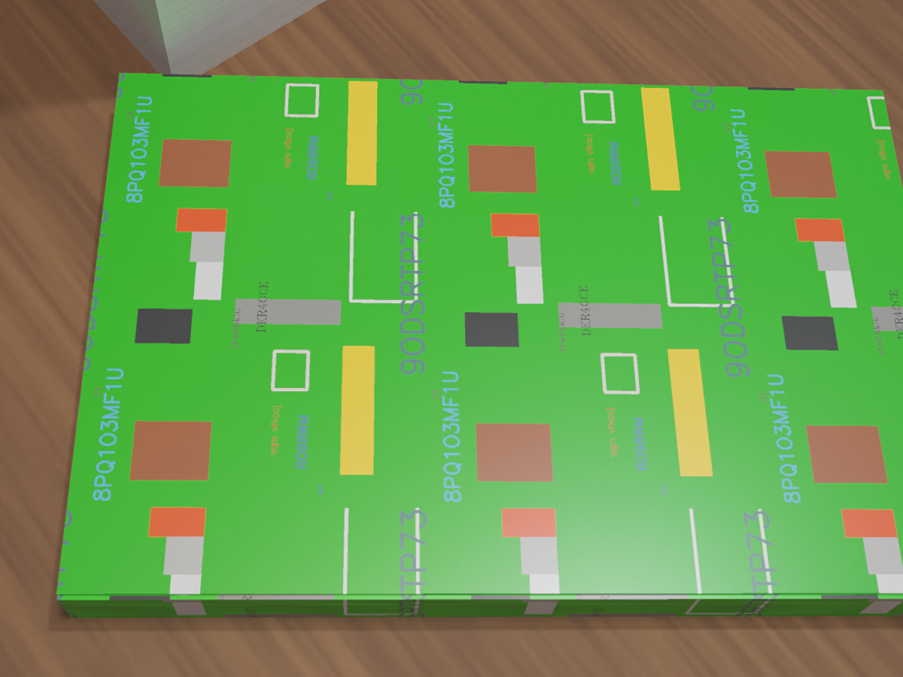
Q1. Check: the book near x=491, y=353 nearer than 10 cm to camera?
A1. Nope

Q2. The spot at pixel x=579, y=99 — depth (centimetres)?
A2. About 35.1 cm

Q3. Please tell me the depth of the spot at pixel x=305, y=496 as seen from the camera. In centimetres, please.
A3. About 29.6 cm

Q4. The spot at pixel x=785, y=589 is it farther from camera than the spot at pixel x=8, y=262?
A4. Nope

Q5. How far does the spot at pixel x=421, y=365 lie from the point of view of this shot (centimetres)?
A5. About 31.3 cm

Q6. What's the camera's distance to the spot at pixel x=679, y=483 (centimetres)?
A6. About 30.3 cm

Q7. Estimate depth: the spot at pixel x=272, y=213. In centimetres, please.
A7. About 33.0 cm

